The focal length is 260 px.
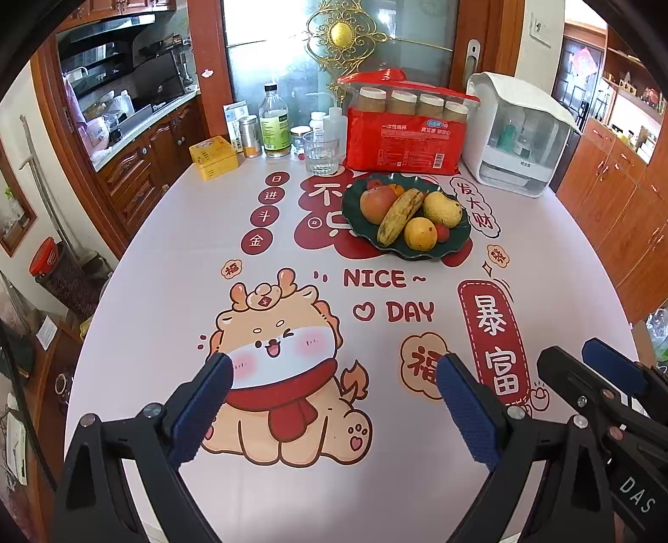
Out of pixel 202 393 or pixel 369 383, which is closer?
pixel 202 393

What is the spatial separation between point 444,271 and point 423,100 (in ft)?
1.215

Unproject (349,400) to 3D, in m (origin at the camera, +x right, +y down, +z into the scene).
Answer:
(0.018, 0.146, 0.274)

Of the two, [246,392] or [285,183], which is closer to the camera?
[246,392]

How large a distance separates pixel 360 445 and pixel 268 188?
0.500 m

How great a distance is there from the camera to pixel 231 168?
0.592 metres

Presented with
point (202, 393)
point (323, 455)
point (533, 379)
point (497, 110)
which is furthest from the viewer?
point (497, 110)

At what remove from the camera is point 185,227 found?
1.512ft

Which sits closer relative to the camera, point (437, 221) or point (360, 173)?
point (437, 221)

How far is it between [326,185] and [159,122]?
152.1 cm

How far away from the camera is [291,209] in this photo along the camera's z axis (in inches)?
19.04

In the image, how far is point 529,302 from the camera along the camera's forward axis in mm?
356

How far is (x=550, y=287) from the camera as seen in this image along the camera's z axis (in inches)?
14.78

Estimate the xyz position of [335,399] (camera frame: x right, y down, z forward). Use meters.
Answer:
(0.002, 0.145, 0.274)

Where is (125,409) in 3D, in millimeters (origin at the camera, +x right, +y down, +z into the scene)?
(-291, 187, 240)

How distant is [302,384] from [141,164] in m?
1.593

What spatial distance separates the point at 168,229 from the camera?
462 millimetres

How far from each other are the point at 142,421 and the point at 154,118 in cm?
183.4

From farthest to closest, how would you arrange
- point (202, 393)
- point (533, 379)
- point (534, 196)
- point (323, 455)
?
point (534, 196) → point (533, 379) → point (323, 455) → point (202, 393)

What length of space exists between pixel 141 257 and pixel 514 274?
70.2 cm

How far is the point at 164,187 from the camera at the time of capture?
1.410 m

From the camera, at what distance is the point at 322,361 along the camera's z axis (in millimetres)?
303

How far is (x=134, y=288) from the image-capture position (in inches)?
14.50
